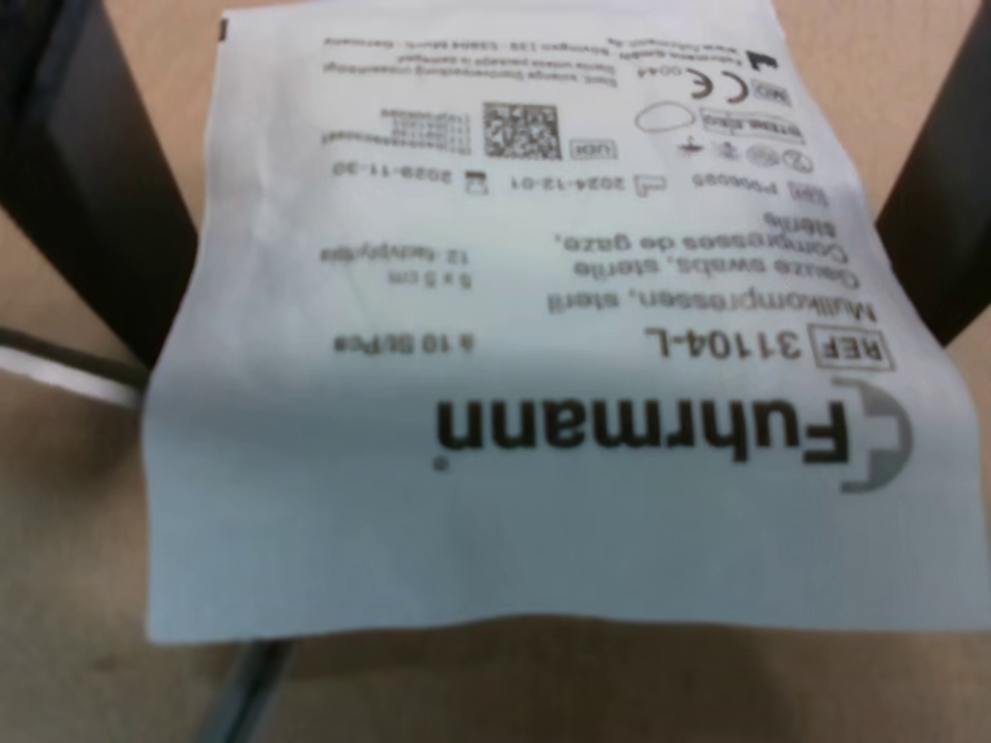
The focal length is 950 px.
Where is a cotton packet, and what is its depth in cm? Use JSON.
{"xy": [525, 335], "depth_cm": 8.5}
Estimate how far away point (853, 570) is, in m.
0.082
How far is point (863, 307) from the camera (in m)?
0.091
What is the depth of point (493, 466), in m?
0.081
